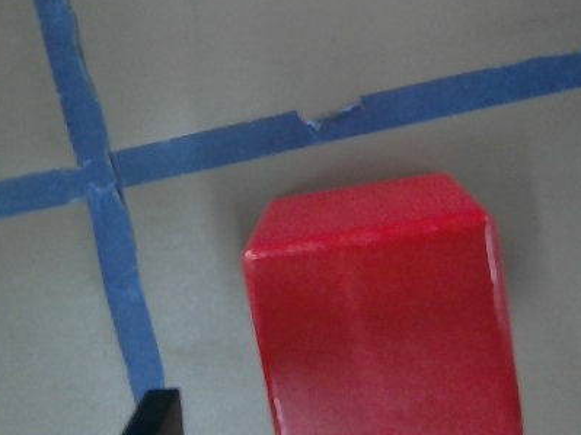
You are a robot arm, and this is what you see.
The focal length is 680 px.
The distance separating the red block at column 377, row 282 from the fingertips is 0.046 meters.
